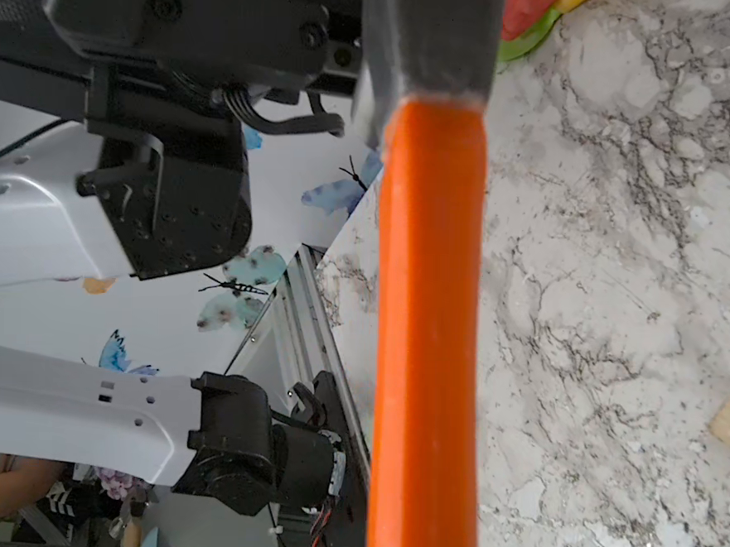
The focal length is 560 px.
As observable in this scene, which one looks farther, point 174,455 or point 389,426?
point 174,455

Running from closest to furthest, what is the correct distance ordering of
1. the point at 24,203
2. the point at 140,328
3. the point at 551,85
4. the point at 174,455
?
the point at 24,203
the point at 174,455
the point at 551,85
the point at 140,328

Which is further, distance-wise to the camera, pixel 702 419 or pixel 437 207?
pixel 702 419

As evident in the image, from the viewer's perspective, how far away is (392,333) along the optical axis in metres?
0.071

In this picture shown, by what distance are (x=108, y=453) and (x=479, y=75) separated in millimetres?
383

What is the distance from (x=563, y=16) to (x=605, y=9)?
0.146 ft

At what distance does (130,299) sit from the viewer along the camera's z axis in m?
0.714

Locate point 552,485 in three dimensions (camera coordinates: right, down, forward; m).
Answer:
(0.118, 0.124, 0.336)

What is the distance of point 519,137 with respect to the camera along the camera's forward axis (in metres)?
0.472

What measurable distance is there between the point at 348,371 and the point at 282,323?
17.8 centimetres

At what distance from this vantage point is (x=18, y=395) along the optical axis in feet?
1.160

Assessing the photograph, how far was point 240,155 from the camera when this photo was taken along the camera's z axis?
0.844 ft

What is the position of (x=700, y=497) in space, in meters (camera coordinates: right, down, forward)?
(0.170, 0.106, 0.266)

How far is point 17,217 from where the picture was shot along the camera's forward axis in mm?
249

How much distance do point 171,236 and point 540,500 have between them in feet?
0.851

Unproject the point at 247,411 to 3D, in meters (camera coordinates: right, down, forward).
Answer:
(-0.094, 0.106, 0.455)

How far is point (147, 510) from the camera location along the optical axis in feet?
2.835

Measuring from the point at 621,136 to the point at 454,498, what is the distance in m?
0.375

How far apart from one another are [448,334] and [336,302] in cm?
55.4

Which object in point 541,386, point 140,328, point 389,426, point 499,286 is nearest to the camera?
point 389,426

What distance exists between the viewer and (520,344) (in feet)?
1.289

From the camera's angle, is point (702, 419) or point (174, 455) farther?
point (174, 455)

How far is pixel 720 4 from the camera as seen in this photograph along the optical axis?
35.4 centimetres
